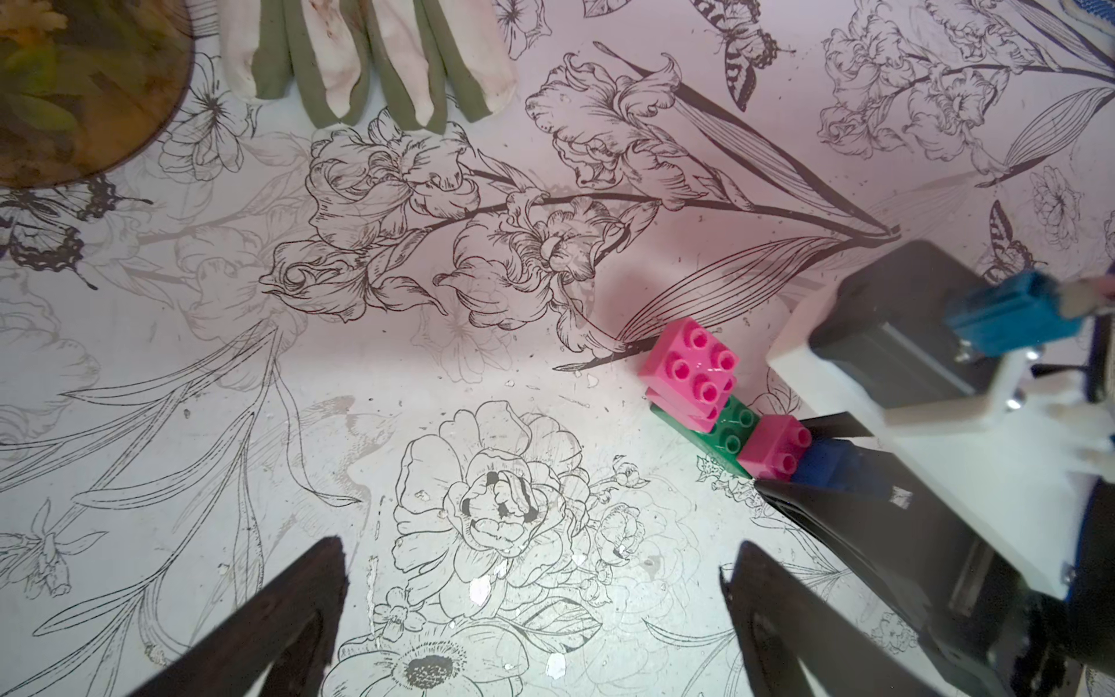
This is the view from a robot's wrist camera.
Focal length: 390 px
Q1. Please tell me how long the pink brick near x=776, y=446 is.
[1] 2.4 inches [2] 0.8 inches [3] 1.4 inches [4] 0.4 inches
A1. [3]

